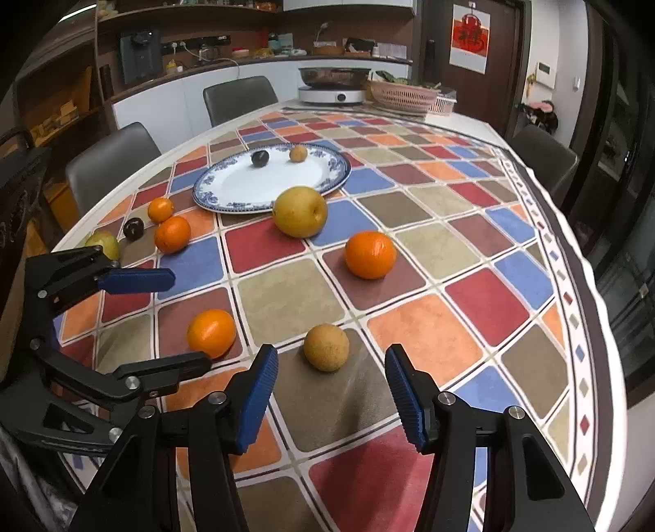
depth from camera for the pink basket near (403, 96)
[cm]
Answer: About 58.3 centimeters
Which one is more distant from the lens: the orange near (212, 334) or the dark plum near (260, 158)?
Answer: The dark plum
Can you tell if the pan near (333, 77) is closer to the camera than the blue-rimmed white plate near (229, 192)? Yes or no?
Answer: No
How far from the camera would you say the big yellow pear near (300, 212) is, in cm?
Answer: About 20.5 centimeters
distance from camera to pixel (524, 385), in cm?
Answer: About 13.7 centimeters
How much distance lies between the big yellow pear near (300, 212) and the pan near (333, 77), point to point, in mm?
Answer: About 728 millimeters
